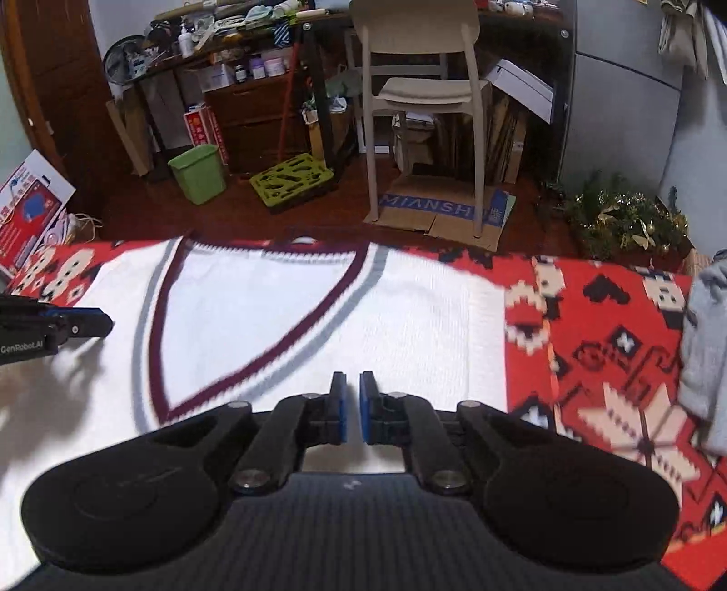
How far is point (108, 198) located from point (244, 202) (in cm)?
136.1

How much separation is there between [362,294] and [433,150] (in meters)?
1.291

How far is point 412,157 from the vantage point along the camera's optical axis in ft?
4.406

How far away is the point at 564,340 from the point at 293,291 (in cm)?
18.1

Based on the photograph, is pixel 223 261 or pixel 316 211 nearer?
pixel 223 261

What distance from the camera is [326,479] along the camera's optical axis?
5.6cm

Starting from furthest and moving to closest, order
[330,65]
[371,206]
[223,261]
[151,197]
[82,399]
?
[151,197] > [330,65] > [371,206] > [223,261] > [82,399]

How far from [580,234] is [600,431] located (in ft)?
3.502

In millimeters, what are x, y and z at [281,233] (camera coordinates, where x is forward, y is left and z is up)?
(1185, 248, 233)

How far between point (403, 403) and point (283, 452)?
0.134 ft

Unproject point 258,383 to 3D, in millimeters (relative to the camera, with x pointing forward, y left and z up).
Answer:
(178, 51, -47)

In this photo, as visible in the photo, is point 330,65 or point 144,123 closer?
point 330,65

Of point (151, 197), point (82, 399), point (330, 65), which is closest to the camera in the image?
point (82, 399)

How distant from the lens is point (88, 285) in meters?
0.283

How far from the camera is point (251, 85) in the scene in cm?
125.3

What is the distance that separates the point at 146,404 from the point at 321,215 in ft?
3.662

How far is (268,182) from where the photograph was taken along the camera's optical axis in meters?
1.339

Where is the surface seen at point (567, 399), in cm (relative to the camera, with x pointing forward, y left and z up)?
(15.1, -11.9, -5.6)

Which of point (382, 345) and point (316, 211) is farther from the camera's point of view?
point (316, 211)

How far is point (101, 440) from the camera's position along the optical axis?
0.154m

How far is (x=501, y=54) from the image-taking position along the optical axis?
3.152ft

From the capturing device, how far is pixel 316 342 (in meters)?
0.193

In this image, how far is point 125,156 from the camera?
6.364 ft
